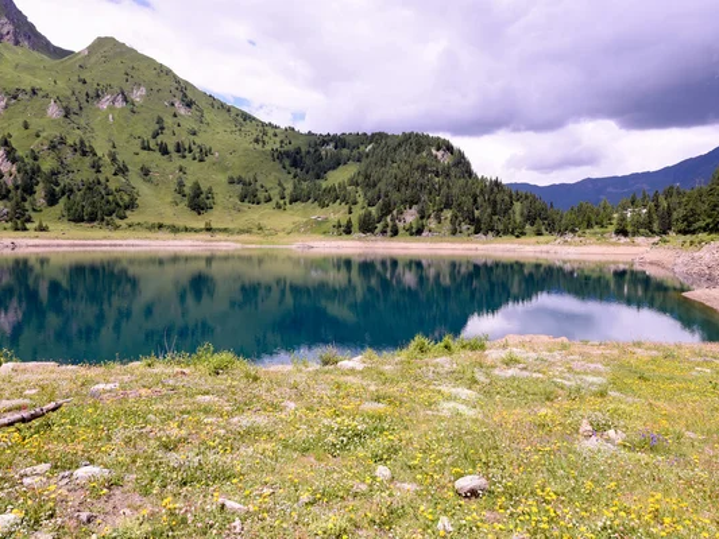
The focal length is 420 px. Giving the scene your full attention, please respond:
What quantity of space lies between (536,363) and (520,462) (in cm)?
1485

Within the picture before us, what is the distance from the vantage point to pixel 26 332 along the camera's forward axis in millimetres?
45483

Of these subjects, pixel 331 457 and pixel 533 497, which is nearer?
pixel 533 497

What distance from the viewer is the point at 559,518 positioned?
7.75m

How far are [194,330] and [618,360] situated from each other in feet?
138

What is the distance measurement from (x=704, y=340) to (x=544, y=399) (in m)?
37.0

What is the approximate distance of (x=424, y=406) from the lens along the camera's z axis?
50.2 feet

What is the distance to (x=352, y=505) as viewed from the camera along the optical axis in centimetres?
827

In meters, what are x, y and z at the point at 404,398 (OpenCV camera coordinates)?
(1.74, 5.00, 16.24)

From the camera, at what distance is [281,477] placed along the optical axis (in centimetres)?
935

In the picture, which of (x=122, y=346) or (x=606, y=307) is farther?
(x=606, y=307)

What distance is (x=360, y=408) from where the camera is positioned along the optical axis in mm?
14427

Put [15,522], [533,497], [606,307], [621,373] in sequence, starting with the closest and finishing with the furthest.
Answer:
1. [15,522]
2. [533,497]
3. [621,373]
4. [606,307]

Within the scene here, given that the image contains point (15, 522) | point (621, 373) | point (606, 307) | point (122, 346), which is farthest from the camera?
point (606, 307)

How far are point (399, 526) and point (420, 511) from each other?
0.57 meters

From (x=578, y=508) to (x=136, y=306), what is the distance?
67561 mm

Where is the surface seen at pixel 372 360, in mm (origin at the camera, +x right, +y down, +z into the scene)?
(811, 5335, 24512)

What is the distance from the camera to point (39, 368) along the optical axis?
71.9 ft

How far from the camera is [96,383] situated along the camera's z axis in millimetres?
16964

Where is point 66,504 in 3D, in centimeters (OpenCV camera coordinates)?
(-536, 433, 785)

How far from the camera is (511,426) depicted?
12663mm

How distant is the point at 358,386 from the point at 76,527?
38.9 feet
